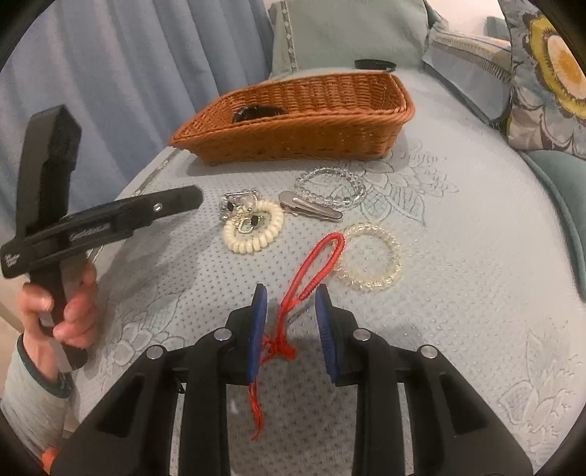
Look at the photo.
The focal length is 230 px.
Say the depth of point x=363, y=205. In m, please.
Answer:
0.181
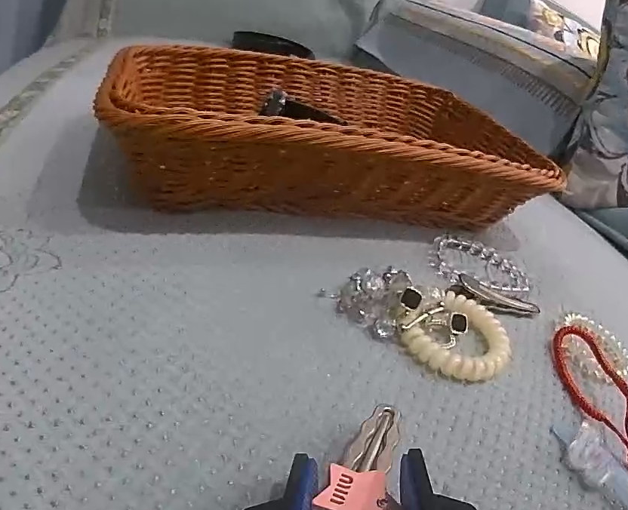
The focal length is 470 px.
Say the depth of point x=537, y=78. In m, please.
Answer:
0.627
